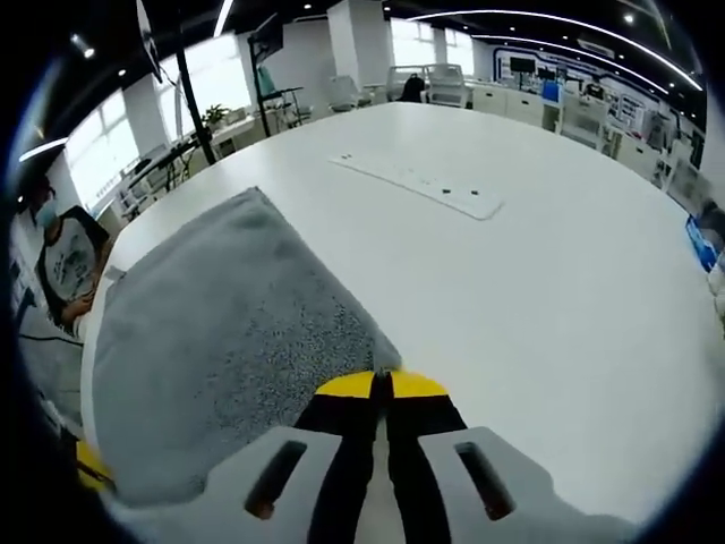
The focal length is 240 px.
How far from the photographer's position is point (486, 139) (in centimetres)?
40.6

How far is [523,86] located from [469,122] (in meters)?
5.478

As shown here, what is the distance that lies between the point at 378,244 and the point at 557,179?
31.1 cm

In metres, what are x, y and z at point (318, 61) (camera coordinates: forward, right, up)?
(3.369, -1.091, 4.012)

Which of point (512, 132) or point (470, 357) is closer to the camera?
point (470, 357)

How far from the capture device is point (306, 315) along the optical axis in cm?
15.6

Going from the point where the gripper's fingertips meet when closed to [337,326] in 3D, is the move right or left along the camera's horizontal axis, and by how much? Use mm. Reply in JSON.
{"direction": "left", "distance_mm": 35}

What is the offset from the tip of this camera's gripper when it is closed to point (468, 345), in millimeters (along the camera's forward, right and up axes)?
(7, 47, 5)

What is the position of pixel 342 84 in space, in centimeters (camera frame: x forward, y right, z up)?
(264.5, -44.1, 252.9)

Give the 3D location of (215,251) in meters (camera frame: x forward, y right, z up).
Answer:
(0.229, -0.180, 0.015)

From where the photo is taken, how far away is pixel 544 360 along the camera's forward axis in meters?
0.115

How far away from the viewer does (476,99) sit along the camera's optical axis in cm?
190.2

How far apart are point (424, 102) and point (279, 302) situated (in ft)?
8.270

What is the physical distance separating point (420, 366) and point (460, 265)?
8.8 centimetres

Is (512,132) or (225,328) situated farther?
(512,132)

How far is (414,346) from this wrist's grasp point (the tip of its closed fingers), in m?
0.019

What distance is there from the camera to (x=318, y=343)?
14.0 cm

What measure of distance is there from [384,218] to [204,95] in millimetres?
4728

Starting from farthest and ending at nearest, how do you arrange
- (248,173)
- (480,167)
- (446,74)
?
(446,74) → (248,173) → (480,167)

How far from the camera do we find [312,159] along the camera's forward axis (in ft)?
1.331

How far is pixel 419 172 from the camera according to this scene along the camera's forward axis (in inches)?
12.07

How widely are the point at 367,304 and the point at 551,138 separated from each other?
655mm

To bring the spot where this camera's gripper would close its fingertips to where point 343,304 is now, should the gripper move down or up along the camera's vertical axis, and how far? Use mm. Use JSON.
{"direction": "up", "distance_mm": 29}

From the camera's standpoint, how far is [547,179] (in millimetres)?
274

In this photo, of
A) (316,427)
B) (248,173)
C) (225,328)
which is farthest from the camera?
(248,173)

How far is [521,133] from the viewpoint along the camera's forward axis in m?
0.458

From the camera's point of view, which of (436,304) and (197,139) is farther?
(197,139)
